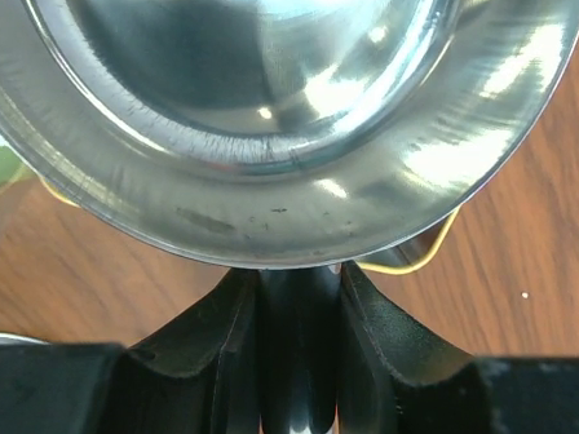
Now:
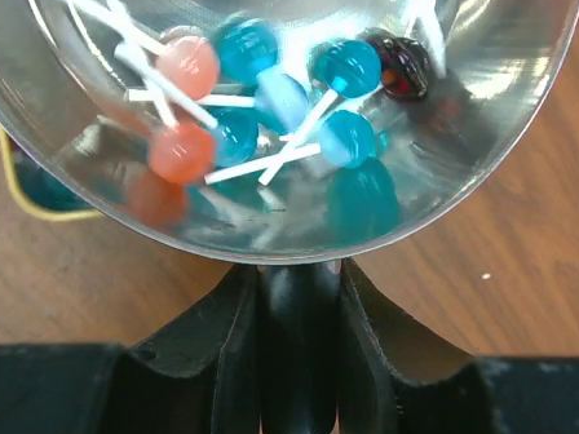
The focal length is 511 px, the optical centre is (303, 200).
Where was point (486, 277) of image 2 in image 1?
[525, 296]
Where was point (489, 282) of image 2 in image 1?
[525, 300]
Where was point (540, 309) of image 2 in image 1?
[559, 329]
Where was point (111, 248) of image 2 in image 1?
hidden
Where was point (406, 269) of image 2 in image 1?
[458, 276]
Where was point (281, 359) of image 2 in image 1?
moved
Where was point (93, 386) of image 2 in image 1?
on the gripper
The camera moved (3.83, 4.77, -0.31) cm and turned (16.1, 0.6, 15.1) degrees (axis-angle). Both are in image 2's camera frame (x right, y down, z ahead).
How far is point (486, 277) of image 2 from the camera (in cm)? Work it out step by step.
Same point in image 1: (525, 296)
Lens distortion: small
Without the rotation = (525, 296) rotated by (-16.1, -0.6, -15.1) degrees = (575, 386)
Parallax in y = 386 - 277 = 109 px
Pixels from centre = 386 - 200 = 186 px
Depth = (focal length * move down - pixels from centre * move ahead) / parallax = (511 * 4.77 - 186 * (-0.31)) / 109 = (2437.47 - (-57.66)) / 109 = 2495.13 / 109 = 22.9 cm
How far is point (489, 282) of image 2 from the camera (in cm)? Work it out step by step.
Same point in image 1: (525, 300)
Lens distortion: small
Without the rotation = (525, 300) rotated by (-16.1, -0.6, -15.1) degrees = (576, 390)
Parallax in y = 390 - 282 = 108 px
Pixels from centre = 390 - 200 = 190 px
Depth = (focal length * move down - pixels from centre * move ahead) / parallax = (511 * 4.77 - 190 * (-0.31)) / 108 = (2437.47 - (-58.9)) / 108 = 2496.37 / 108 = 23.1 cm
